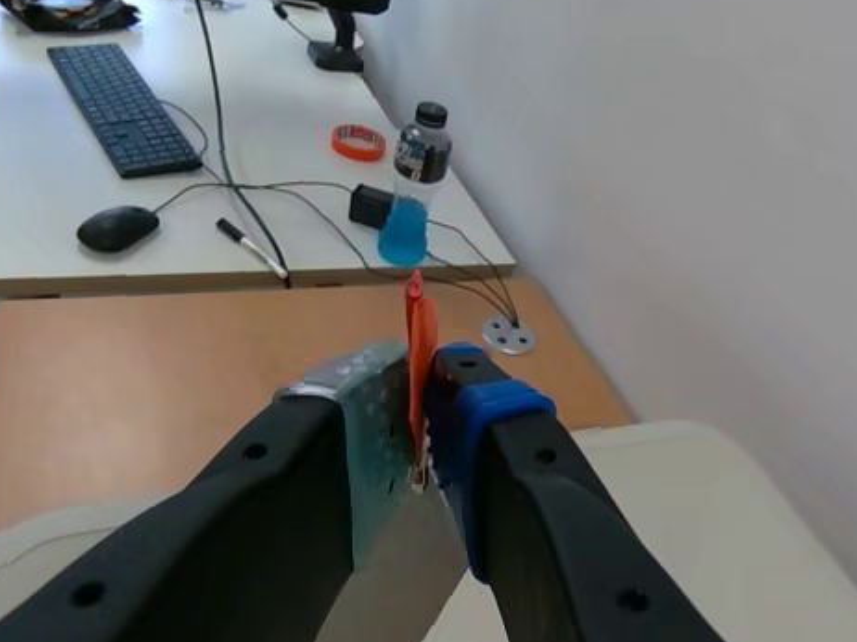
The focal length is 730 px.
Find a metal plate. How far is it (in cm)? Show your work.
Location: (512, 340)
Edges: (485, 327), (532, 345)
Size in the image = sqrt((532 - 485)^2 + (345 - 327)^2) = 50 px
Physical size: about 6.7 cm
Distance = focal length * physical size / size in the image = 730 * 6.7 / 50 = 97.8 cm
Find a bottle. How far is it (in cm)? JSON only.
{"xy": [422, 149], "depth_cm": 90.2}
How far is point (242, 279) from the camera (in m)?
0.918
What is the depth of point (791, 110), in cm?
67.0
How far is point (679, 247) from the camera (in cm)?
81.5
